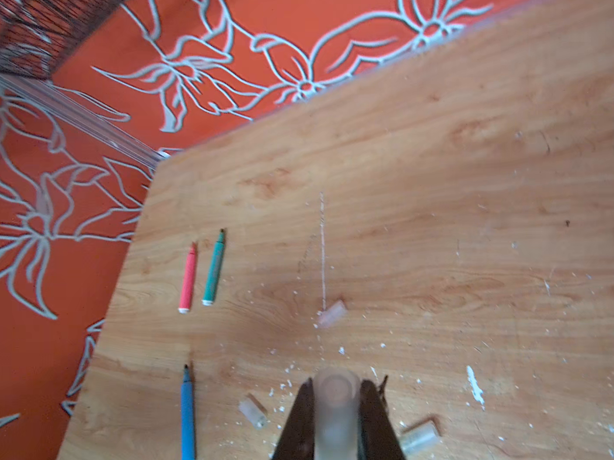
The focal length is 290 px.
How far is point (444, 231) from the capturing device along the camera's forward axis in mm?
309

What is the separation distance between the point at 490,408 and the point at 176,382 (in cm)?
43.8

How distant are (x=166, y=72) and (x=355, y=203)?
459mm

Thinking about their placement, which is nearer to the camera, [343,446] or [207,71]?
[343,446]

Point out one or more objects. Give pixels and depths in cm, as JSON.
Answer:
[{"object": "blue pen", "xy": [186, 417], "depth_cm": 42.3}, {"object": "translucent pen cap", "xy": [335, 411], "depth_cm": 8.2}, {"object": "red-pink pen", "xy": [188, 277], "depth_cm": 54.2}]

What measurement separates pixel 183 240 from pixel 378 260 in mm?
422

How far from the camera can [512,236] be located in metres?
0.267

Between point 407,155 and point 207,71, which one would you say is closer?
point 407,155

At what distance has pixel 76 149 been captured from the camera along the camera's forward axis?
2.387 ft

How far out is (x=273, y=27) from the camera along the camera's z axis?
0.471m

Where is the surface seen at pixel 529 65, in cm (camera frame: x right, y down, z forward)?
(25.9, -17.9, 31.4)

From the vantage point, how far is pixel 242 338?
16.90 inches

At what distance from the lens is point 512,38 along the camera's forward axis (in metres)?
0.340

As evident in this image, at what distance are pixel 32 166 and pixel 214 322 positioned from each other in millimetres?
524

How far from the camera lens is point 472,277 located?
277 millimetres

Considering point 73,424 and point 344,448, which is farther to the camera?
point 73,424

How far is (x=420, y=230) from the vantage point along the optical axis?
32.6 cm

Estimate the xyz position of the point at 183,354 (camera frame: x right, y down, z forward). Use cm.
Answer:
(-19.5, 18.6, 49.3)
